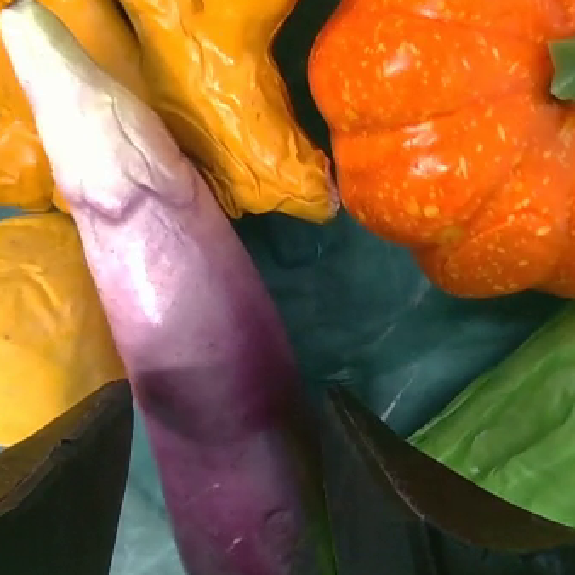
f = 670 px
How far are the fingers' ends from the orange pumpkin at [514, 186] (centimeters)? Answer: 7.6 cm
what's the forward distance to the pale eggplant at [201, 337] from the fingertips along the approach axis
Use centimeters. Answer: 0.5 cm
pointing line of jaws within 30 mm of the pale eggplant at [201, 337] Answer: yep
